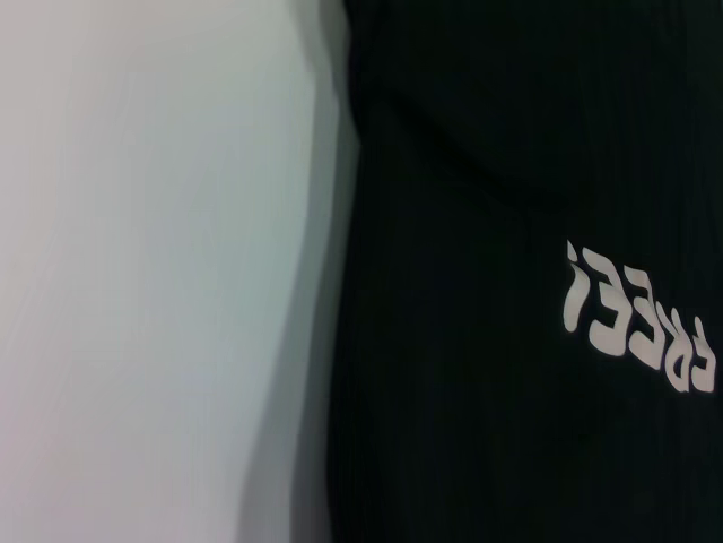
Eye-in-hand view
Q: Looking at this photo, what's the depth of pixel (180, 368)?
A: 17.1 cm
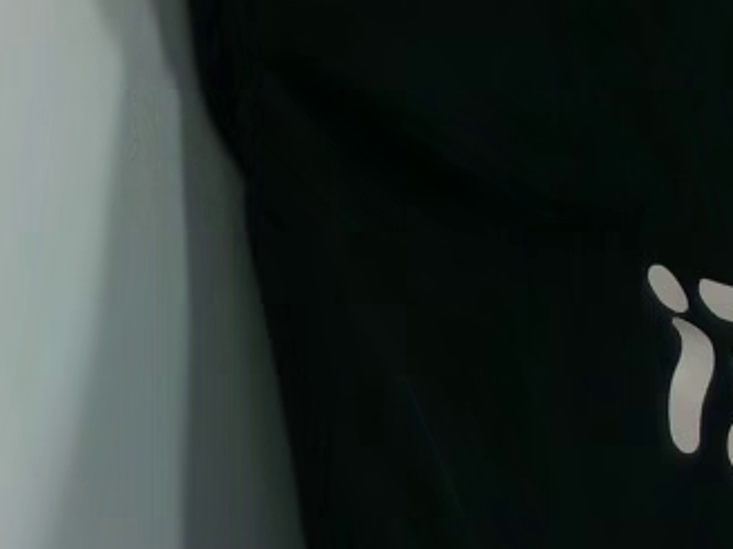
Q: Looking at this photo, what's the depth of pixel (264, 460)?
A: 23.1 cm
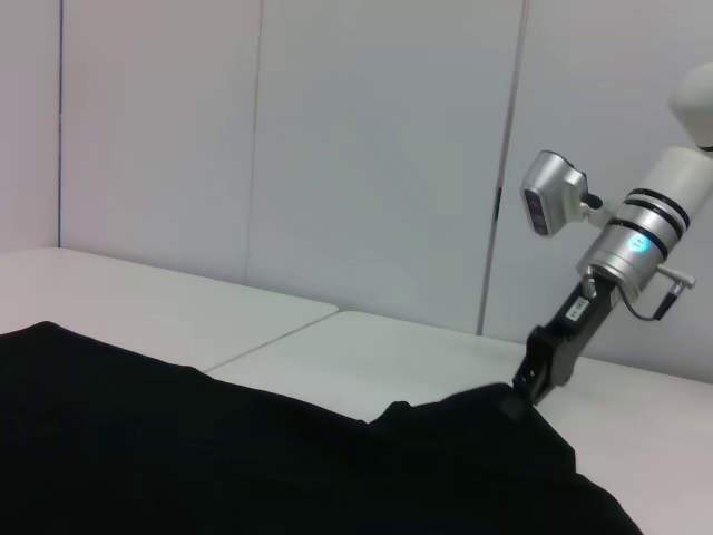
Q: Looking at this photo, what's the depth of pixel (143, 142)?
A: 108.4 cm
